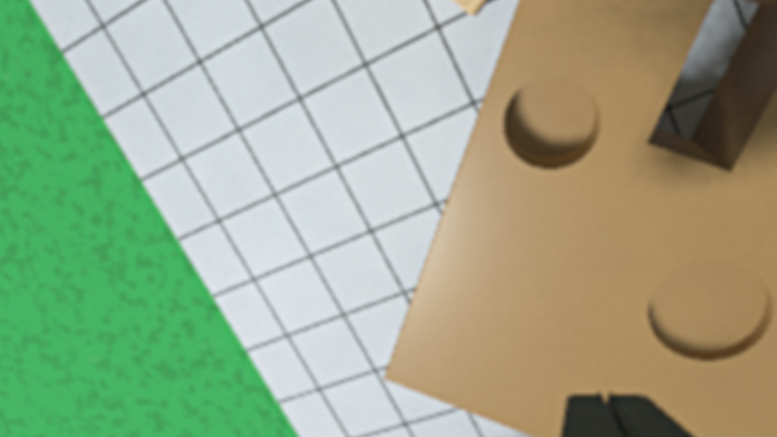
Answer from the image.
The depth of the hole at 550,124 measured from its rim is 1.2 cm.
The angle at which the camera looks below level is 64°.
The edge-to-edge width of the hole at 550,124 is 2.5 cm.
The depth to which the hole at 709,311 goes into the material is 0.5 cm.
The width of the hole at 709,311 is 3.2 cm.
